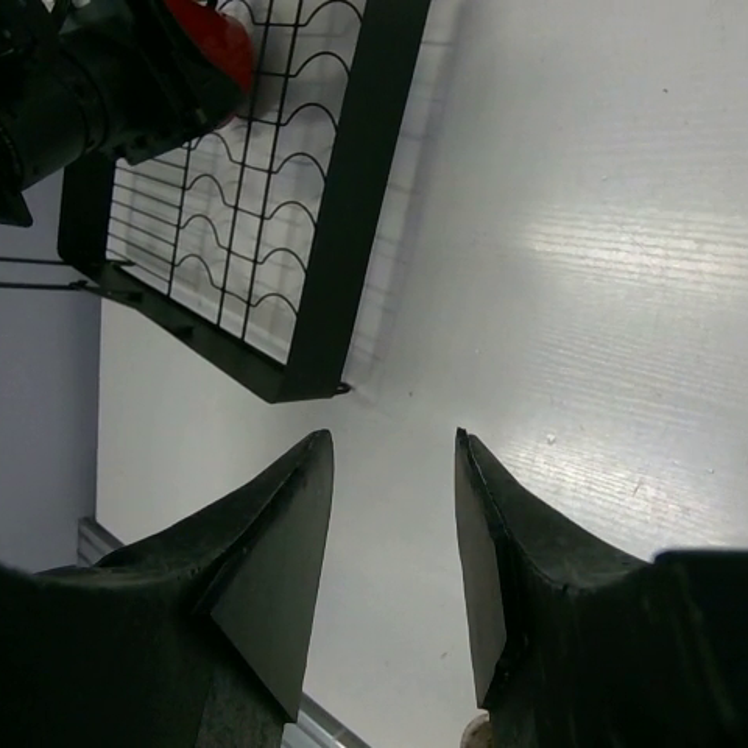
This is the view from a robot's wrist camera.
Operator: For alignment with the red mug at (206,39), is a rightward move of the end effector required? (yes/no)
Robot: no
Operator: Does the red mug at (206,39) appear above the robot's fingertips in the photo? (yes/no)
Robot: yes
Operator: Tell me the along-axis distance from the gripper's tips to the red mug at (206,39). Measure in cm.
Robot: 35.9 cm
